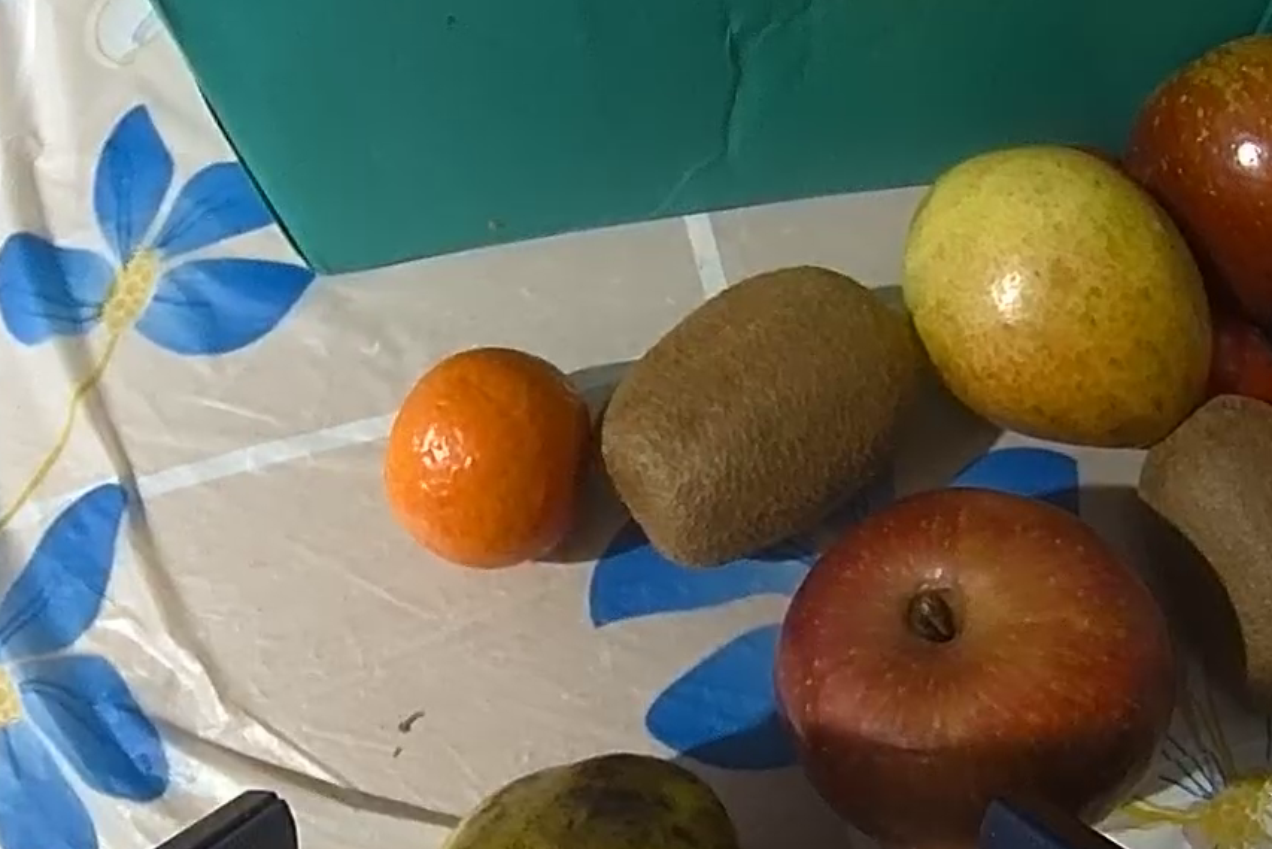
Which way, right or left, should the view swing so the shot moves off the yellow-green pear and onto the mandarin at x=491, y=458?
left

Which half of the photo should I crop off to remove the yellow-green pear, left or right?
right

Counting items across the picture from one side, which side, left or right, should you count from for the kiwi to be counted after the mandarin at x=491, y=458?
left

